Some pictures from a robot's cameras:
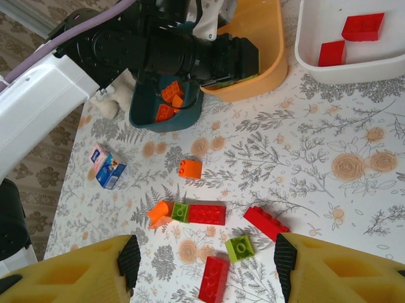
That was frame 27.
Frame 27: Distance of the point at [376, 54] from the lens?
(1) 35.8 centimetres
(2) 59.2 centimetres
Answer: 1
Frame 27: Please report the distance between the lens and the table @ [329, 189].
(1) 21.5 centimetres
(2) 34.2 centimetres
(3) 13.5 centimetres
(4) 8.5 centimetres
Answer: 2
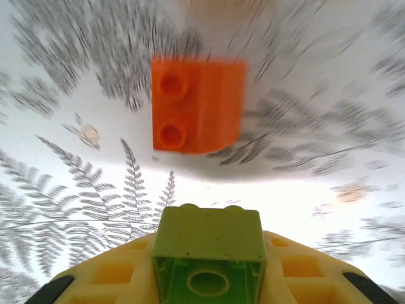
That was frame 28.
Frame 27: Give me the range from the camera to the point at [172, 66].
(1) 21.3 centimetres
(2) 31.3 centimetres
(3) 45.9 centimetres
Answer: 2
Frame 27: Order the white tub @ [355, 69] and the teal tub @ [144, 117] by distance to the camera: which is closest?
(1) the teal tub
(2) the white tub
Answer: 2
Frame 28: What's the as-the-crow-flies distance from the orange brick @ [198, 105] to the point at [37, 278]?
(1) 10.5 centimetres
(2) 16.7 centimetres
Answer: 2
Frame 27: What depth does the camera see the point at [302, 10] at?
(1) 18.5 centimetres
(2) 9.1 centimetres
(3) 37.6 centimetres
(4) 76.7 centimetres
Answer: 3
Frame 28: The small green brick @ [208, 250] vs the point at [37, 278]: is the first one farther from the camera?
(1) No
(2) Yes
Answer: 1
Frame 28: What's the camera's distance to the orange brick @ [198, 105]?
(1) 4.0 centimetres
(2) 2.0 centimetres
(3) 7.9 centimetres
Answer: 3
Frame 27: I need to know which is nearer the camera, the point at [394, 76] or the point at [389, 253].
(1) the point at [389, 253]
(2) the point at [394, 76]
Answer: 1
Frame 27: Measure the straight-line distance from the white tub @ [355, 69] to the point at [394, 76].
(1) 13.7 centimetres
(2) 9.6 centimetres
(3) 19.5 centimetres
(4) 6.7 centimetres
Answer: 4
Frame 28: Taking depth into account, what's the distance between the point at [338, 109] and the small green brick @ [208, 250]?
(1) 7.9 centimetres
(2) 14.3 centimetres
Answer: 1
